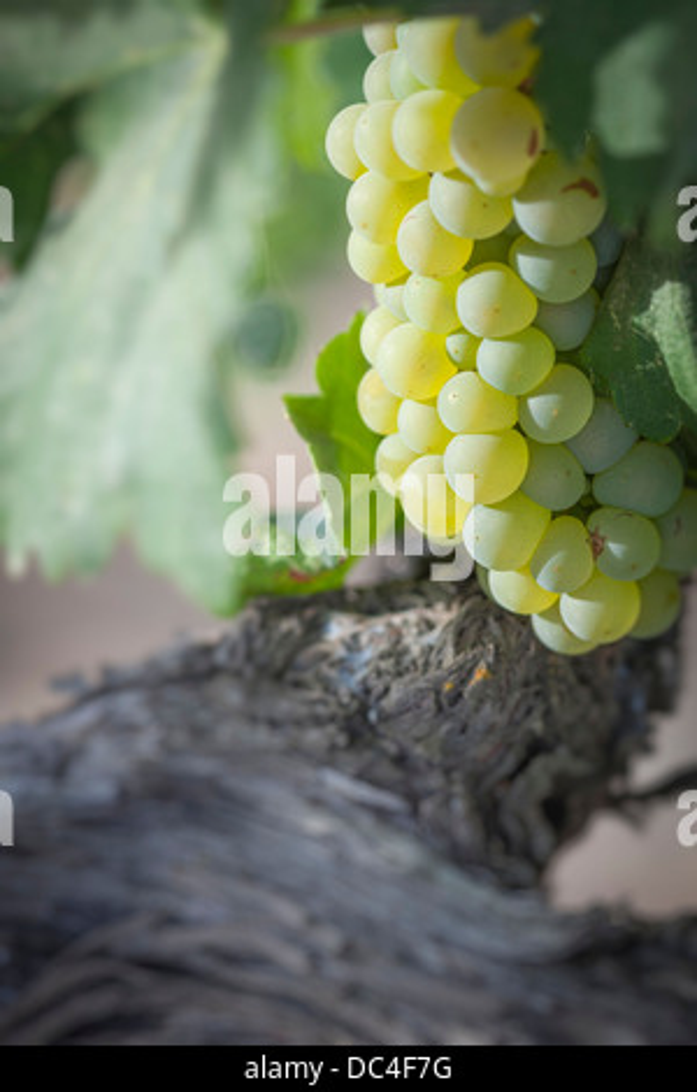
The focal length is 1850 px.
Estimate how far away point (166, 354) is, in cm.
28.1
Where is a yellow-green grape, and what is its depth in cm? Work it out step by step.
Pixel: (498, 135)
Edges: (482, 182), (512, 91)
Span in the image = √((512 - 482)² + (182 - 91)²) = 96 px
True span ≈ 1.5 cm
Depth = focal length × true span / span in the image = 1850 × 1.5 / 96 = 28.9 cm
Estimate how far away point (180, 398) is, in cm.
27.9
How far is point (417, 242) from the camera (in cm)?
32.1
